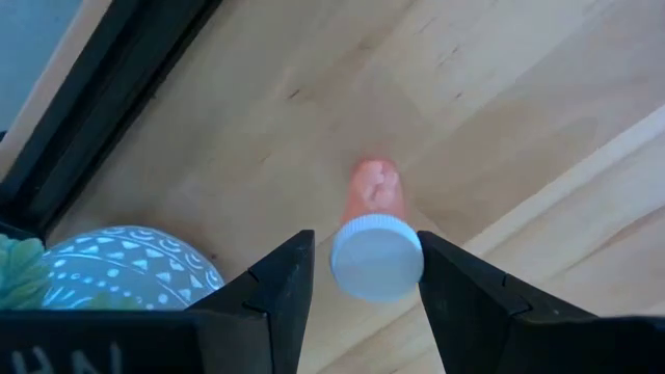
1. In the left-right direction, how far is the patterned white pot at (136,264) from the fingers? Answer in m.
That's 0.08 metres left.
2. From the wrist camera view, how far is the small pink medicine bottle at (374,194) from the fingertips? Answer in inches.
About 1 inch from the small pink medicine bottle at (374,194).
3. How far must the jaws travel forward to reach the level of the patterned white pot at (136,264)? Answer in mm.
Approximately 12 millimetres.
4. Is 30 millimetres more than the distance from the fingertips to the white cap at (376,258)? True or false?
True.
